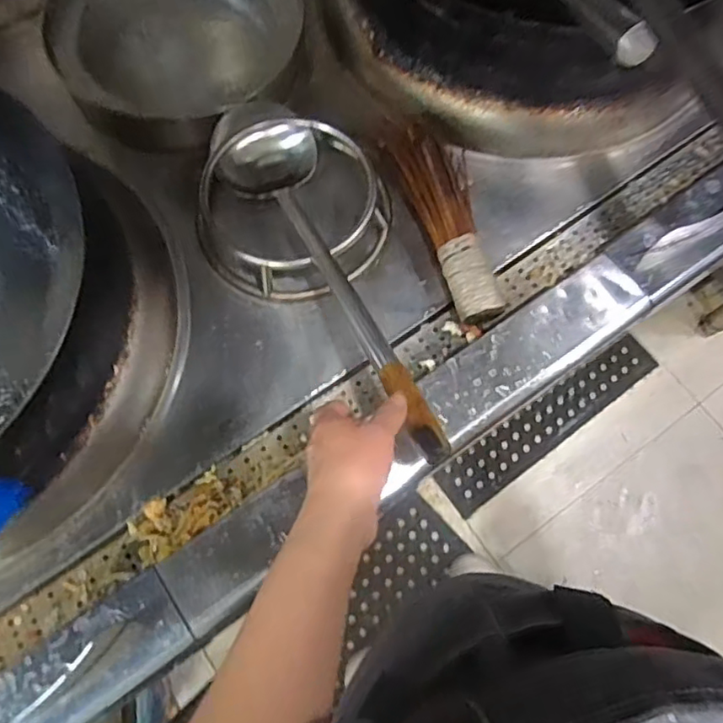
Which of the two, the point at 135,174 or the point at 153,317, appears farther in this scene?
the point at 135,174

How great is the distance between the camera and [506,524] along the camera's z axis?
1.325 metres

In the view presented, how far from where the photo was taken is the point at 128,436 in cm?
62.7

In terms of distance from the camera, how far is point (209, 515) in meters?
0.603

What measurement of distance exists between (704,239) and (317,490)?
520 mm

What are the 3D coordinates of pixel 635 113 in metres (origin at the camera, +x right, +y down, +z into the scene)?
(0.322, -0.291, 0.725)

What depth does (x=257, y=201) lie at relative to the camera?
708 millimetres

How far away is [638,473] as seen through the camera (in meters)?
1.382

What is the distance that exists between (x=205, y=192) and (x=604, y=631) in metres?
0.576

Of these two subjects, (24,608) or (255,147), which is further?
(255,147)

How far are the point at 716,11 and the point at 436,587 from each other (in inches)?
29.53

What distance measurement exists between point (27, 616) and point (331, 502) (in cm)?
39.7

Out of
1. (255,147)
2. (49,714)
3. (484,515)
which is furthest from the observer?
(484,515)

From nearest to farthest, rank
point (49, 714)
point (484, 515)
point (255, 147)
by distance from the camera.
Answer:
point (49, 714) < point (255, 147) < point (484, 515)

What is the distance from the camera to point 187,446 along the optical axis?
64.1 centimetres

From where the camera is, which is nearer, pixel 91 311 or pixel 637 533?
pixel 91 311

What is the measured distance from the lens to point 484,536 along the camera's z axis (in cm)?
131.5

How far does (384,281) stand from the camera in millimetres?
707

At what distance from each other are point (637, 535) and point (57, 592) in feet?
3.853

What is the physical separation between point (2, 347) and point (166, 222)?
0.234 meters

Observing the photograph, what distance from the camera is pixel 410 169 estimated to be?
0.696m

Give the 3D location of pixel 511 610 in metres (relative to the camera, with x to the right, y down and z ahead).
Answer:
(0.103, 0.170, 0.422)

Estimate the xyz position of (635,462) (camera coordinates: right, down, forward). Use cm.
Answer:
(61.7, 22.6, 138.8)
